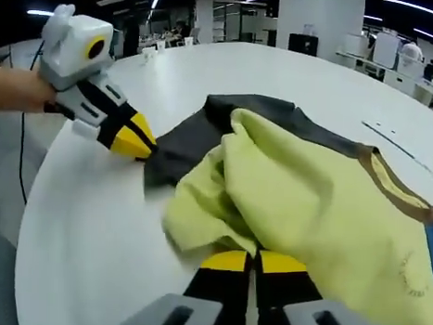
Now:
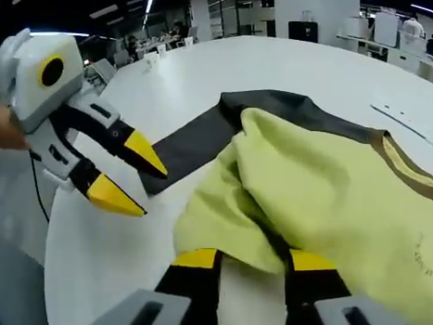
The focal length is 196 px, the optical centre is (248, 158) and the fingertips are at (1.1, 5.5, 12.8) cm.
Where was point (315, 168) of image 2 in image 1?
[301, 177]
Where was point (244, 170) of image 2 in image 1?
[228, 171]
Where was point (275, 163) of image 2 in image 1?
[262, 168]
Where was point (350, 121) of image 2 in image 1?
[338, 134]
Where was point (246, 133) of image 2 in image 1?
[235, 134]
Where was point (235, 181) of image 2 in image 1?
[222, 181]
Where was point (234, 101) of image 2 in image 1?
[222, 102]
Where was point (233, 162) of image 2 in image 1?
[219, 161]
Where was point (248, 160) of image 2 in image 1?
[233, 161]
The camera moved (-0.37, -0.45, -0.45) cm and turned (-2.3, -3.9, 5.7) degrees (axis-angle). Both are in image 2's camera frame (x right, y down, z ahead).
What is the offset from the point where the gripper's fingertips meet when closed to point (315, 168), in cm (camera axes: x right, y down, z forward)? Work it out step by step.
In image 1: (301, 177)
Lens distortion: small
With the camera's turn undone = (301, 177) rotated by (2.3, 3.9, -5.7) degrees = (317, 163)
Shift in y = 163 - 168 = -5 px, too small to triangulate
Depth by eye ≈ 15.1 cm
Right of the camera ≈ 5.4 cm
Down from the camera ≈ 0.8 cm
From the fingertips = (right, down, depth) - fingertips = (5.4, 0.8, 15.1) - (1.1, 5.5, 12.8) = (4.3, -4.7, 2.3) cm
Between the fingers? no
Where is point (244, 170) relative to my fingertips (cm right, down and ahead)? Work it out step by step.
In image 1: (228, 171)
Lens distortion: small
With the camera's turn undone = (228, 171) rotated by (2.3, 3.9, -5.7) degrees = (242, 164)
Shift in y = 164 - 170 = -6 px, too small to triangulate
Depth by eye ≈ 14.7 cm
Right of the camera = (x - centre x) · depth / focal length = (244 - 248) · 14.7 / 196 = -0.3 cm
Down from the camera = (y - centre y) · depth / focal length = (170 - 158) · 14.7 / 196 = 0.9 cm
From the fingertips = (right, down, depth) - fingertips = (-0.3, 0.9, 14.7) - (1.1, 5.5, 12.8) = (-1.4, -4.6, 1.9) cm
Between the fingers? no
